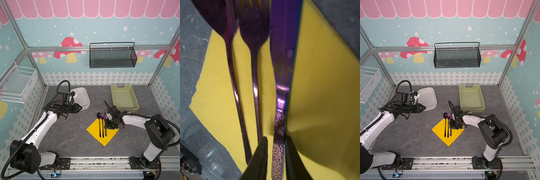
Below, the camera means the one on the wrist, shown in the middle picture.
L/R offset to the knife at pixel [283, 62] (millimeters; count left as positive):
-6
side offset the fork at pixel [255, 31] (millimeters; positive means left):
+14
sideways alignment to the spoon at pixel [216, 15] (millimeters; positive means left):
+42
